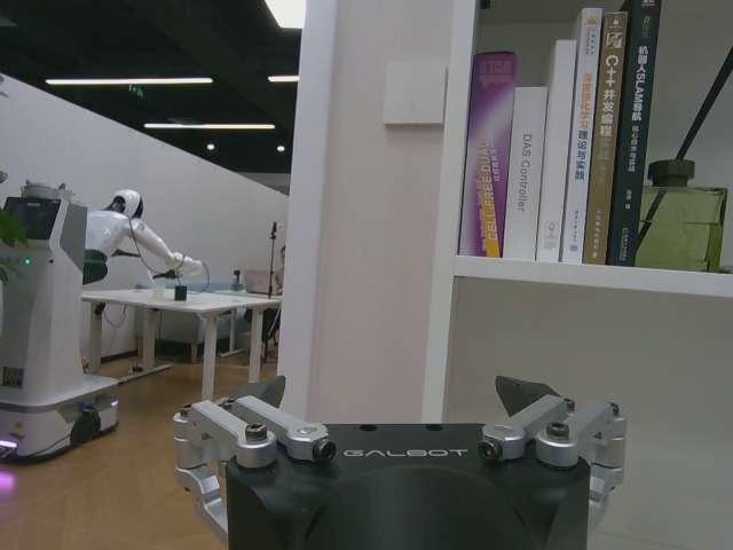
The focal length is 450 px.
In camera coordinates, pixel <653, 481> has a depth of 0.56 meters.
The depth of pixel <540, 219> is 0.42 meters.
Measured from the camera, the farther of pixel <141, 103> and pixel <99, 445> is pixel <141, 103>.
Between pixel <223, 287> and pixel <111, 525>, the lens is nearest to pixel <111, 525>.
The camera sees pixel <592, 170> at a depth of 0.41 meters.
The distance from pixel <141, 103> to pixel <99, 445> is 5.61 meters.
